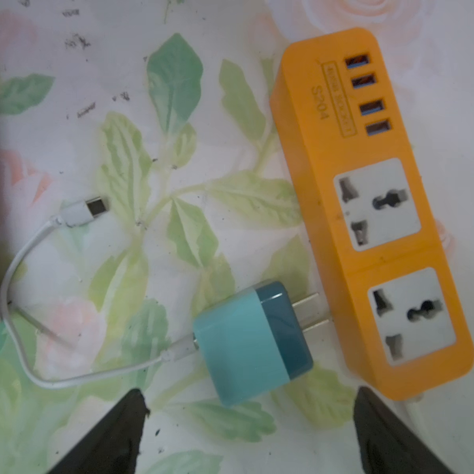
Q1. Sweeping a vertical line from the image's left edge toward its right, would it reach the orange power strip before the teal charger block located at (249, 333)?
A1. no

Q2. In image pixels, stepping by dx = x of the teal charger block located at (249, 333) minus x of the orange power strip moves you which way, left or right?
A2. left

